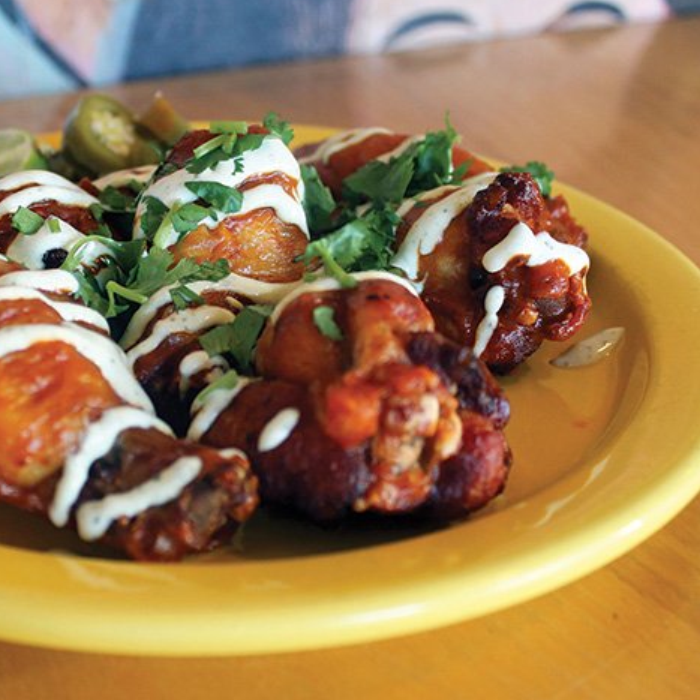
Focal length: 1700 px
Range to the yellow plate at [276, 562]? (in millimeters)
324
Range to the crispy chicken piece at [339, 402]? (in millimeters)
337
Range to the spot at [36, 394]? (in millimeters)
345
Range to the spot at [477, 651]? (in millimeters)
340
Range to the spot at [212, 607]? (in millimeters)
310
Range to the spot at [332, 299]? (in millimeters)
361
